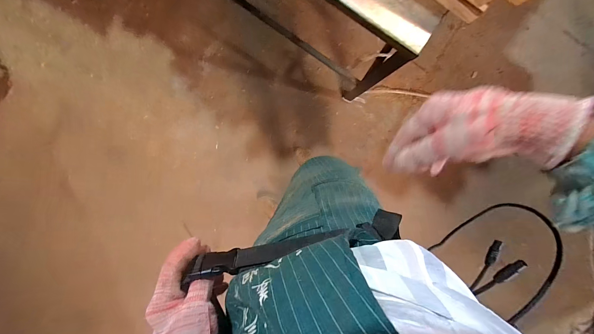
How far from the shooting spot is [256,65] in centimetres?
113.9

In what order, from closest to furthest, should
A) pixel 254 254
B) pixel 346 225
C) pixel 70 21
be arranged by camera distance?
pixel 254 254
pixel 346 225
pixel 70 21

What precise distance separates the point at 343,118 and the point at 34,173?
4.594ft

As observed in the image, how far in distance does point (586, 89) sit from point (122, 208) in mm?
2175

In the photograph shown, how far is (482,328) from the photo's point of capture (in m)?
0.19

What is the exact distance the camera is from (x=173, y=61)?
1.12 metres

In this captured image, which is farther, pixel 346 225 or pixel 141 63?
pixel 141 63

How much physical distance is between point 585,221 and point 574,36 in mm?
1482

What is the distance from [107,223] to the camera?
1.29 meters

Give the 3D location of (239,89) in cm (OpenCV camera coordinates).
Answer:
(-25.8, -34.9, 115.3)

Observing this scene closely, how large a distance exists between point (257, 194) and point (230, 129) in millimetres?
322

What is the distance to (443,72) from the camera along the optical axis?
116.5cm

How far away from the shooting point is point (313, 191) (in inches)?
18.25

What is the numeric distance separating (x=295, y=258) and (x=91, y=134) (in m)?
1.30

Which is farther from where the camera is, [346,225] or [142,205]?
[142,205]

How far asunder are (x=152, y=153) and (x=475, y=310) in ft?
4.13

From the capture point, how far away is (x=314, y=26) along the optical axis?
113.7 cm

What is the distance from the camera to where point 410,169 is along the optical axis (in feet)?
0.86

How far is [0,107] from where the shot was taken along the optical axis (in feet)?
3.61

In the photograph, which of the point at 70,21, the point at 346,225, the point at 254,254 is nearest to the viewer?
the point at 254,254

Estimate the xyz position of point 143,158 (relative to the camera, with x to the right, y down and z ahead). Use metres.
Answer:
(-0.698, -0.038, 1.162)

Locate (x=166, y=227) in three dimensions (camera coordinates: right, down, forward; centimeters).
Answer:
(-61.9, 28.5, 121.3)

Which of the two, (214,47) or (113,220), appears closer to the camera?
(214,47)
